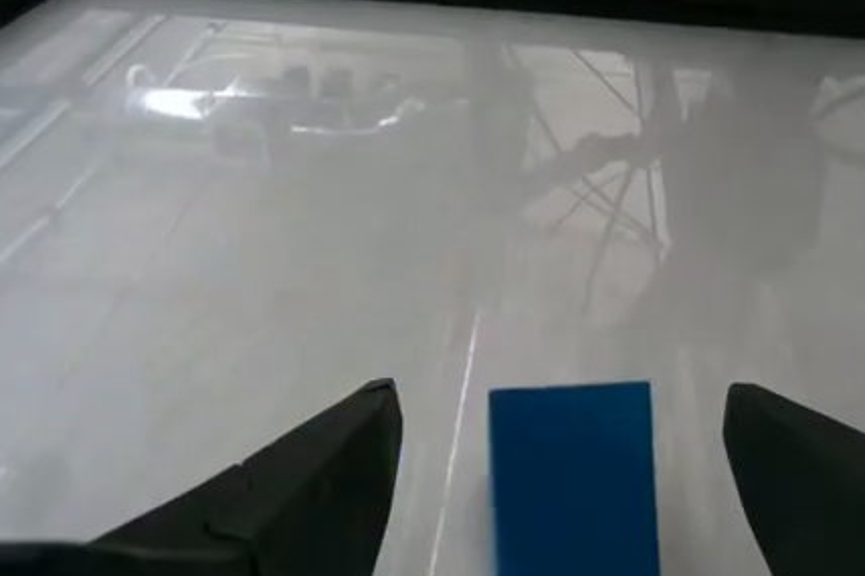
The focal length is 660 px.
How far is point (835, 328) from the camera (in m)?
0.169
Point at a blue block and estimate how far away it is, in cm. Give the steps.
Pixel: (570, 433)
Opposite edges: (494, 502), (654, 493)
Apparent span = √((654 - 494)² + (502 - 493)²) = 160 px
Real span ≈ 2.8 cm
Depth = focal length × real span / apparent span = 660 × 2.8 / 160 = 11.5 cm
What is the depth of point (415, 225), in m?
0.196
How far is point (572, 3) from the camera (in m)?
0.304
